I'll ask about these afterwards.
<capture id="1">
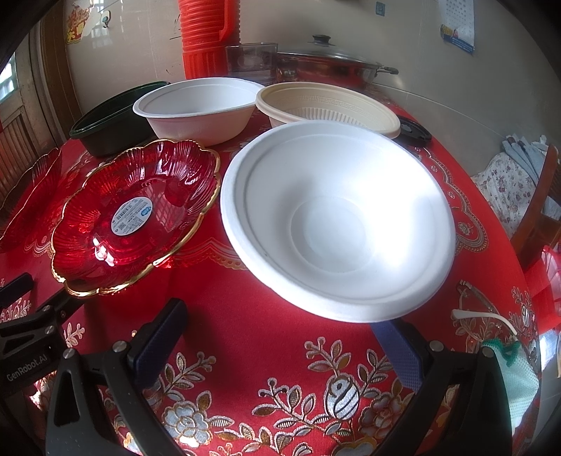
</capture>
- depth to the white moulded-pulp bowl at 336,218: 13.6 cm
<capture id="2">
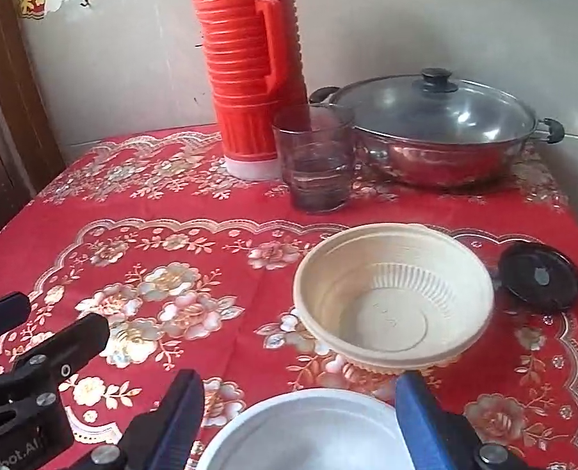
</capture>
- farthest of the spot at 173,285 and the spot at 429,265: the spot at 173,285
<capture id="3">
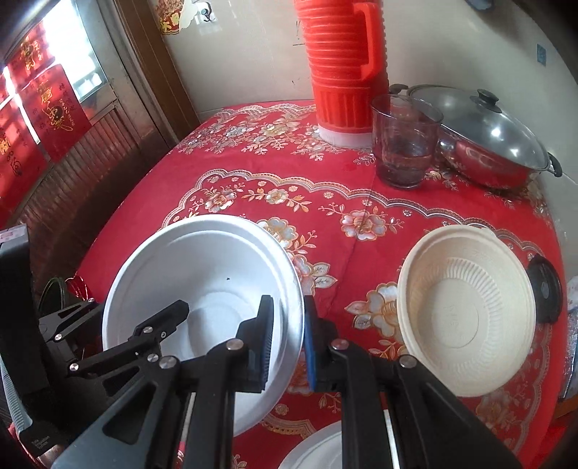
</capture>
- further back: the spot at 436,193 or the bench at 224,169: the bench at 224,169
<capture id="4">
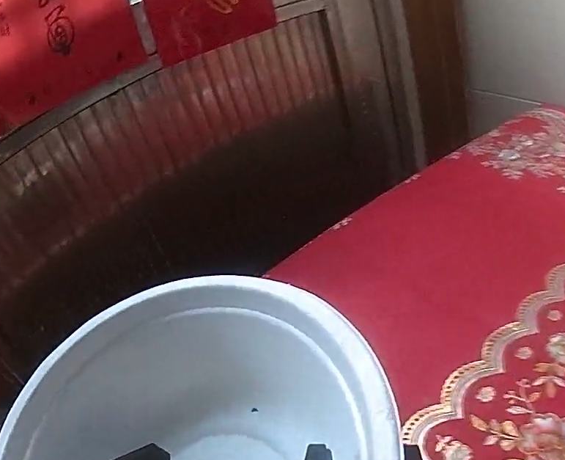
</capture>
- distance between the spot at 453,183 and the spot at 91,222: 42.8 cm
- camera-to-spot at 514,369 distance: 26.0 cm
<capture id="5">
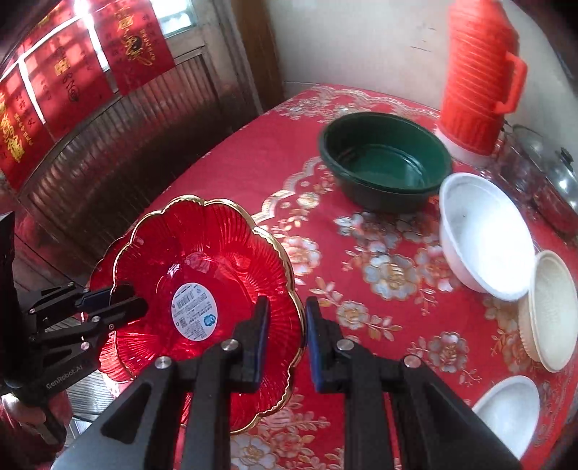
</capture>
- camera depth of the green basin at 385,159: 29.9 cm
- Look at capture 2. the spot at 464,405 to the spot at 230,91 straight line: 41.1 cm
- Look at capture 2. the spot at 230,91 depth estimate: 45.2 cm
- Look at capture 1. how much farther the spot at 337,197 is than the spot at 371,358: 4.8 cm
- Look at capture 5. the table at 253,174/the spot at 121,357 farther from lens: the table at 253,174
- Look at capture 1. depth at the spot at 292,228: 12.9 cm
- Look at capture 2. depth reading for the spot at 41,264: 43.7 cm
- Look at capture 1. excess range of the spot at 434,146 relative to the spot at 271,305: 12.3 cm
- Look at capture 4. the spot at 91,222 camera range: 53.2 cm
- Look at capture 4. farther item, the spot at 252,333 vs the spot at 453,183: the spot at 453,183
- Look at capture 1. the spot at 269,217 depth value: 11.9 cm
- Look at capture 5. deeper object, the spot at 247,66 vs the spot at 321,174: the spot at 247,66
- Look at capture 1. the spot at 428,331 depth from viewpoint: 10.0 cm
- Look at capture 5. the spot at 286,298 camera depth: 12.7 cm
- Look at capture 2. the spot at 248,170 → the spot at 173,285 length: 19.9 cm
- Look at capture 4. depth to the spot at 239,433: 17.0 cm
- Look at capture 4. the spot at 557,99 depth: 60.1 cm
